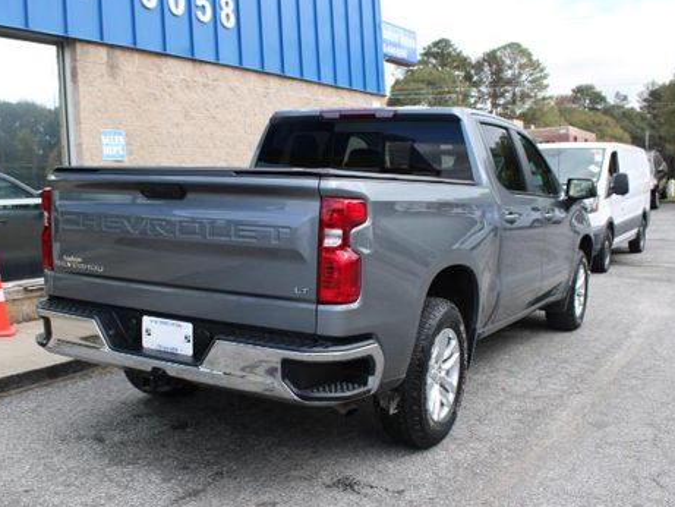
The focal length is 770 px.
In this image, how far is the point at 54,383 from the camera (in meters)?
5.61

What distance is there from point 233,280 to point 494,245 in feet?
6.82

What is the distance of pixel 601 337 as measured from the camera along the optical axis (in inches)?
287

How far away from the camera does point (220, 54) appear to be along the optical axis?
10091mm

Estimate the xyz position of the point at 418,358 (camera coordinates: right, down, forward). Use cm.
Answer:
(41, 54, 401)

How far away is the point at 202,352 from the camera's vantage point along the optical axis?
11.9ft

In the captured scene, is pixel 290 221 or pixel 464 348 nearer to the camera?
pixel 290 221

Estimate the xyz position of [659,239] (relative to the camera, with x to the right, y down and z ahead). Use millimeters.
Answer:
(6780, -286, 16746)

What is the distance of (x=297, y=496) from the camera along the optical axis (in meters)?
3.66

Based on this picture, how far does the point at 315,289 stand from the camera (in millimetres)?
3390

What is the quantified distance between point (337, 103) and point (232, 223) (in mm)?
9641

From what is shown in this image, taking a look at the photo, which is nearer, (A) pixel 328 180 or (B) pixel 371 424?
(A) pixel 328 180

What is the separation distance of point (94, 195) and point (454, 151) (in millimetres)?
2368

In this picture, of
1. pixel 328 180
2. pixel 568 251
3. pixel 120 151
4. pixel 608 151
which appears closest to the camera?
pixel 328 180

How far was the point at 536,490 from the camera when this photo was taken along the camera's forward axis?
3.76m

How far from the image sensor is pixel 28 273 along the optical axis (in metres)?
7.88

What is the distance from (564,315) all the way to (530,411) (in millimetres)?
2490

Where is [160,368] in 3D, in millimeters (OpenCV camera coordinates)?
(-864, 560, 3706)

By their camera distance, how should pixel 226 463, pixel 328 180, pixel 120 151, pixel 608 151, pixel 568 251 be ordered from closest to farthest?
pixel 328 180
pixel 226 463
pixel 568 251
pixel 120 151
pixel 608 151

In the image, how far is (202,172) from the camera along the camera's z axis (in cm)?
367

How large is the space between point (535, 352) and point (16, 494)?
4453 millimetres

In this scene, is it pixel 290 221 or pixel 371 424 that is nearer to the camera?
pixel 290 221

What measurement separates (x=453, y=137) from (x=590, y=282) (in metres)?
6.36
